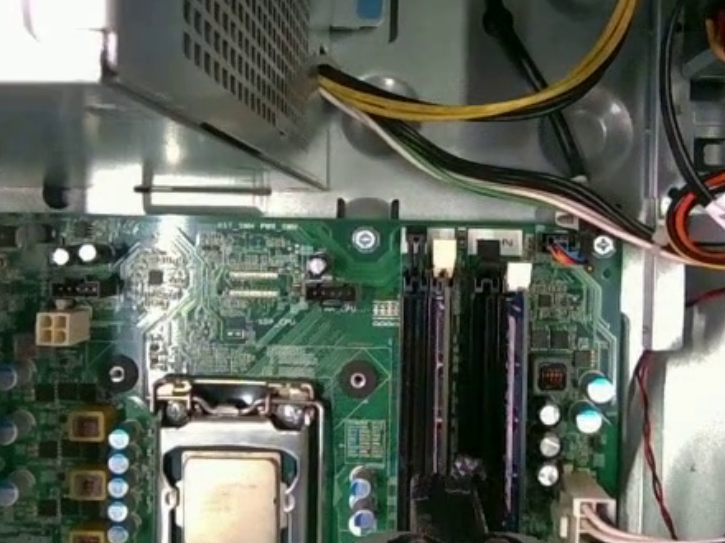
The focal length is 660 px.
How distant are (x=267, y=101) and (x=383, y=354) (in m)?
0.098

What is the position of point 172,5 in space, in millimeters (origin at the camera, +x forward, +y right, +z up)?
(75, -22, 30)

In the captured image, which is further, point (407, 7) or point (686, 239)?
point (407, 7)

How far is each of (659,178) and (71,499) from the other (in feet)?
0.690

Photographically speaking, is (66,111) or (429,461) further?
(429,461)

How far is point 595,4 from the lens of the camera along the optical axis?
0.202 m

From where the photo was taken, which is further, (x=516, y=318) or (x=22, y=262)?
(x=22, y=262)

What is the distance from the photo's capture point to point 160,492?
0.203 meters

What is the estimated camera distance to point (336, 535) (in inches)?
8.06

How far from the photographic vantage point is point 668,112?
13.8 centimetres

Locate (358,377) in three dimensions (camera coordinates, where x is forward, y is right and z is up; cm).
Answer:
(20.2, -0.1, -3.2)

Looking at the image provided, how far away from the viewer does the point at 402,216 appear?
0.209 m

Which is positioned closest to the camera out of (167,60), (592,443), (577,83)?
(167,60)

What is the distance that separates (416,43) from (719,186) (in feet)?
0.337

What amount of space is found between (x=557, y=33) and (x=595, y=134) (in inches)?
1.36

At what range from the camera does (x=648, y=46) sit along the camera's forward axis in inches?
7.86

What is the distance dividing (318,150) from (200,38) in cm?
10.8

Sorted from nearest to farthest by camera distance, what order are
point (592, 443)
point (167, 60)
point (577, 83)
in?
point (167, 60) < point (577, 83) < point (592, 443)

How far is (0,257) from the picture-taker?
0.209 meters

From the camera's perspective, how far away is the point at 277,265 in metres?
0.204

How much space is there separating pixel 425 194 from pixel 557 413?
0.254ft

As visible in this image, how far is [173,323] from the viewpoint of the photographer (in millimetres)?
207

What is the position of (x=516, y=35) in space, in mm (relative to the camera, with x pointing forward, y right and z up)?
(202, 49, 75)
